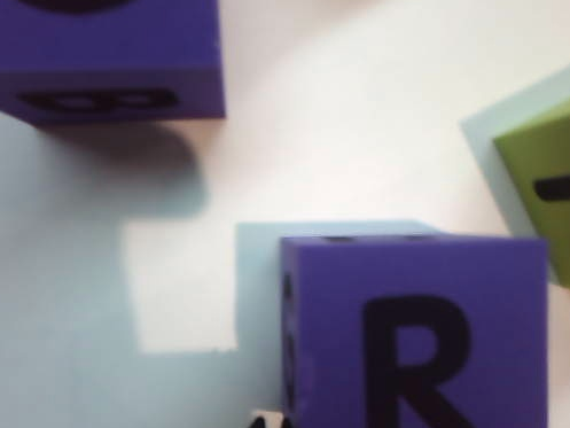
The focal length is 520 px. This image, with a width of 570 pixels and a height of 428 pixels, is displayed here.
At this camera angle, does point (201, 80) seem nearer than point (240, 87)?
Yes

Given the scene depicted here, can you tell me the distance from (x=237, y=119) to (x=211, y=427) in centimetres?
8.6

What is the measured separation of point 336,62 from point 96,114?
65 millimetres

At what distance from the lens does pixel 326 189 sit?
0.485 feet

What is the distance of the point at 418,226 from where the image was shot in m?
0.15

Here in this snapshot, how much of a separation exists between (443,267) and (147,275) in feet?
0.27

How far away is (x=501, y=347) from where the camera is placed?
97 mm

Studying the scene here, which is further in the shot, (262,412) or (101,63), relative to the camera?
(262,412)

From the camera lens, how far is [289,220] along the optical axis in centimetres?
14.7

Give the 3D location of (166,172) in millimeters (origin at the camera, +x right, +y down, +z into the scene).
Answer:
(-32, -11, 145)

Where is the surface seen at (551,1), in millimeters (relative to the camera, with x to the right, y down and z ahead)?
(79, -63, 152)

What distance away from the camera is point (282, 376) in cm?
14.4

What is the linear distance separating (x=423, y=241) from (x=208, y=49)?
0.06m

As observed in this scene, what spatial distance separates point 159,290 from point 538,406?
0.10 meters

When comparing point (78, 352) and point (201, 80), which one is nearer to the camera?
point (201, 80)

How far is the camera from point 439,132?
15.0 centimetres

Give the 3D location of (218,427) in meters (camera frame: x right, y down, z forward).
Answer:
(-0.018, 0.060, 0.146)

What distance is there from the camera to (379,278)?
0.10m

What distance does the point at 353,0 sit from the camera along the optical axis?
14.9 centimetres

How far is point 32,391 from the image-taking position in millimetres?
142

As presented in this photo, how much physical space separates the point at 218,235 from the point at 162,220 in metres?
0.02
